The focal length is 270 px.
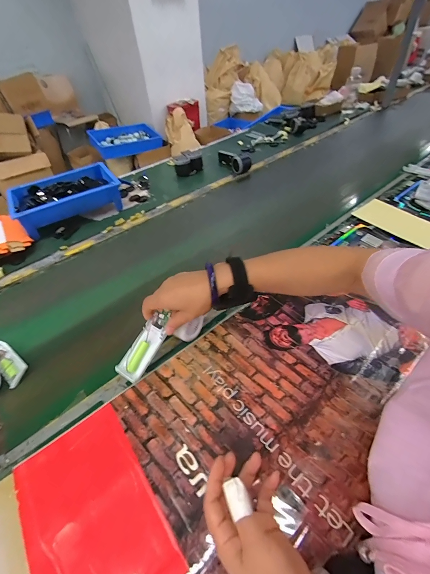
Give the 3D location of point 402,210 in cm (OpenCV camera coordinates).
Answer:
(49.3, -20.5, 72.1)

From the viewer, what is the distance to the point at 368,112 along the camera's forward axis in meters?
1.251

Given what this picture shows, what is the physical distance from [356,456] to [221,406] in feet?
0.606

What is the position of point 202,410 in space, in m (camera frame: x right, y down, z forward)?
(-0.020, 0.182, 0.422)

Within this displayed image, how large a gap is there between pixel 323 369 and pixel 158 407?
0.267 meters

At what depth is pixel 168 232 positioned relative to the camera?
2.785 feet

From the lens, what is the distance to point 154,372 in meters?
0.467

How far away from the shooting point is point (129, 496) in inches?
14.07

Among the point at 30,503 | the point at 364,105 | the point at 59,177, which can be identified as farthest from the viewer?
the point at 364,105

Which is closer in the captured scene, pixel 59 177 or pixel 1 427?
pixel 1 427

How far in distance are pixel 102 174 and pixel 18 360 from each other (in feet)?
2.195

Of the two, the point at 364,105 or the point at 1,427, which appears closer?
the point at 1,427

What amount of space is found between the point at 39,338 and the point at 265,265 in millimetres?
521

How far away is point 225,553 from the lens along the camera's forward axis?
28.1 centimetres

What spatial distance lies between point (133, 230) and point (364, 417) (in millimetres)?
692

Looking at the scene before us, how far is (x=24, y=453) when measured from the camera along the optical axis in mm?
400

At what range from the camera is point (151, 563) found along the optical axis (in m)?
0.315

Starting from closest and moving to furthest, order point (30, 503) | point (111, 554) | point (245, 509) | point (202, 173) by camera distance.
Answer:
point (245, 509)
point (111, 554)
point (30, 503)
point (202, 173)

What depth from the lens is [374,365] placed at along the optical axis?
45.6 centimetres

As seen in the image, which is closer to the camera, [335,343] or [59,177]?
[335,343]

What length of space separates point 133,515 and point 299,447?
0.223 metres

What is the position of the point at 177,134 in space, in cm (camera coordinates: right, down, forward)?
(-37.1, -149.3, 256.2)

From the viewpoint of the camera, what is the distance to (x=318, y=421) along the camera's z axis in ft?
1.331
